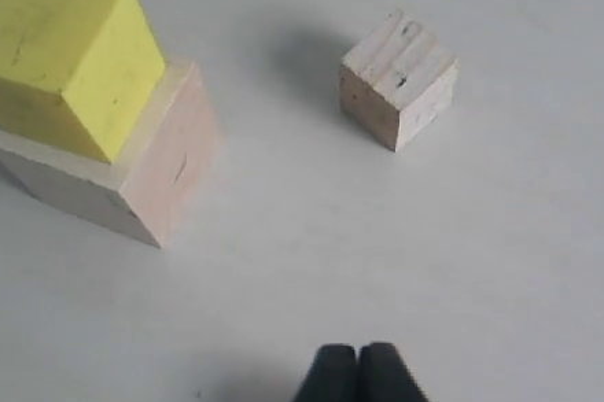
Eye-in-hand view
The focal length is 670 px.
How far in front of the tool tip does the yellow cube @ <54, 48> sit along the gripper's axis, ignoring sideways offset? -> 18.0 cm
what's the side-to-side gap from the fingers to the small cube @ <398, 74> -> Right: 2.9 cm
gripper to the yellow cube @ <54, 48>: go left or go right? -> Left
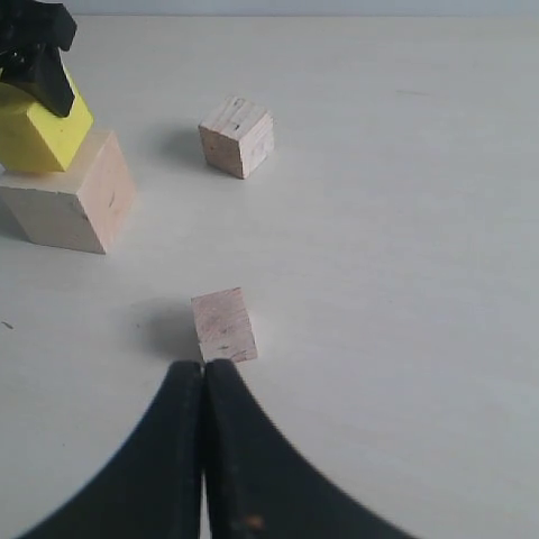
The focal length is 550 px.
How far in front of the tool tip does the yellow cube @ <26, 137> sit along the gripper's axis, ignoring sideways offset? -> 32.2 cm
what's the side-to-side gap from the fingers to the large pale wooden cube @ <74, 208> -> Left: 9.7 cm
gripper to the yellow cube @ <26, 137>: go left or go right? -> Left
